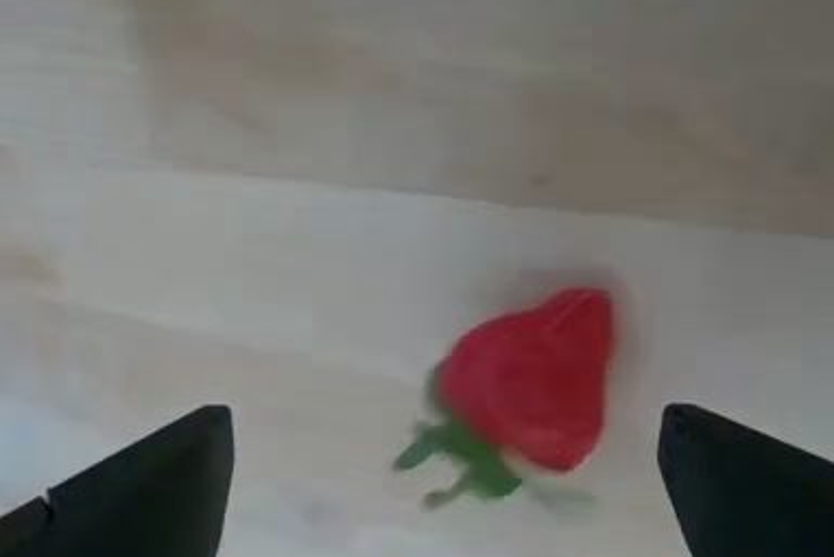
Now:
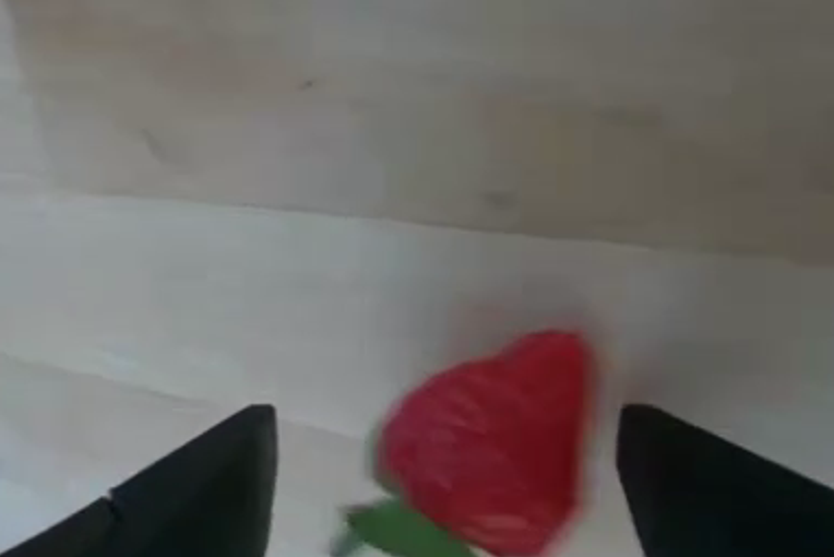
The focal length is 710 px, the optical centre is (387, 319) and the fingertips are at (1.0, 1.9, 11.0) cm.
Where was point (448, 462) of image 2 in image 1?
[496, 390]
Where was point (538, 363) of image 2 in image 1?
[570, 315]
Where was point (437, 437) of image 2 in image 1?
[485, 371]
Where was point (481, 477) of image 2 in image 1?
[524, 401]
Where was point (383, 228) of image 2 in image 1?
[439, 203]
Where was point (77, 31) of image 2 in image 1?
[187, 32]
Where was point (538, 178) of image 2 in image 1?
[572, 164]
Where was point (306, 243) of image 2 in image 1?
[371, 215]
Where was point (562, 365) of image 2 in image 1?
[591, 316]
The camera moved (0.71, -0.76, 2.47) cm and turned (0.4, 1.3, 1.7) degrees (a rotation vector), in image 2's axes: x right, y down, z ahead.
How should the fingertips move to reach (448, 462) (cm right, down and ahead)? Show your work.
Match in image 1: (496, 390)
Lens distortion: small
With the camera's turn undone = (496, 390) rotated by (-0.4, -1.3, -1.7) degrees = (482, 392)
Shift in y = 392 - 462 = -70 px
Pixels from centre = 392 - 319 = 73 px
Depth = (focal length · move down - pixels from centre · move ahead) / shift = (710 · (-0.76) - 73 · 2.47) / (-70) = (-539.6 - 180.31) / (-70) = -719.91 / (-70) = 10.3 cm
Right of the camera = (x - centre x) · depth / focal length = (448 - 387) · 10.3 / 710 = 0.9 cm
Down from the camera = (y - centre y) · depth / focal length = (462 - 319) · 10.3 / 710 = 2.1 cm
Offset = (right, down, depth) - fingertips = (0.9, 2.1, 10.3) - (1.0, 1.9, 11.0) = (-0.1, 0.2, -0.7) cm
Between the fingers? yes
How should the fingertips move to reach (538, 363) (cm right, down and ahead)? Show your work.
Match in image 1: (570, 315)
Lens distortion: small
With the camera's turn undone = (570, 315) rotated by (-0.4, -1.3, -1.7) degrees = (553, 315)
Shift in y = 315 - 363 = -48 px
Pixels from centre = 315 - 319 = -4 px
Depth = (focal length · move down - pixels from centre · move ahead) / shift = (710 · (-0.76) - (-4) · 2.47) / (-48) = (-539.6 - (-9.88)) / (-48) = -529.72 / (-48) = 11.0 cm
Right of the camera = (x - centre x) · depth / focal length = (538 - 387) · 11.0 / 710 = 2.3 cm
Down from the camera = (y - centre y) · depth / focal length = (363 - 319) · 11.0 / 710 = 0.7 cm
Offset = (right, down, depth) - fingertips = (2.3, 0.7, 11.0) - (1.0, 1.9, 11.0) = (1.3, -1.2, 0.0) cm
Between the fingers? maybe
